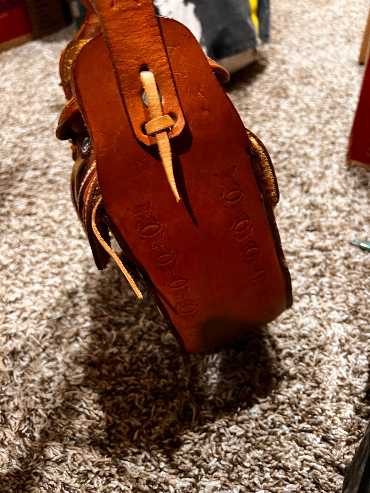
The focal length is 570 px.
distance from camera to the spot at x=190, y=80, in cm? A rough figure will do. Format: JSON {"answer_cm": 39}
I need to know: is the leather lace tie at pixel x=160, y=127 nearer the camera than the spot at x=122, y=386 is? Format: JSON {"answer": true}
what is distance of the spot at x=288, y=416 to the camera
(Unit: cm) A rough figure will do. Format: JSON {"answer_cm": 49}
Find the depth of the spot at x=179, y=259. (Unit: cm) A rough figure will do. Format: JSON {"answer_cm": 43}
